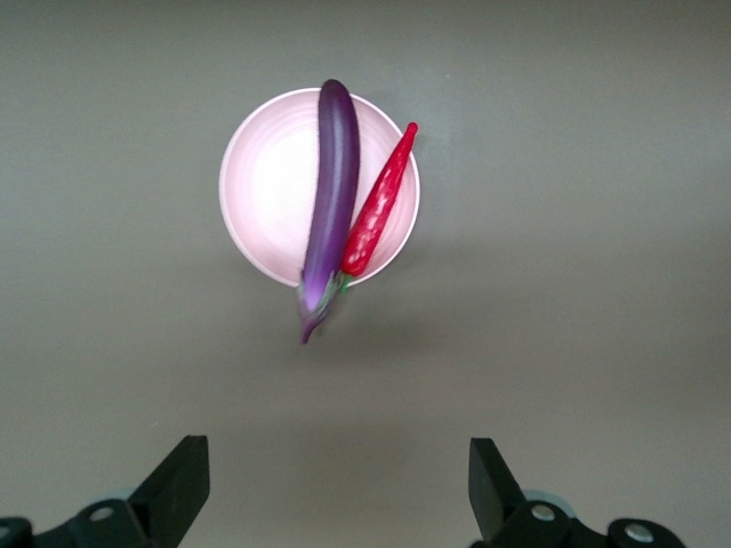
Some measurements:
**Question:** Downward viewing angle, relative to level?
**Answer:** 80°

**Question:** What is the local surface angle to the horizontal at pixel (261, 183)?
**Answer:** 8°

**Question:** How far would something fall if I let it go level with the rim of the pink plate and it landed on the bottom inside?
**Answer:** 24 millimetres

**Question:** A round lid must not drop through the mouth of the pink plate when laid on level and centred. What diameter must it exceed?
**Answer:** 187 millimetres

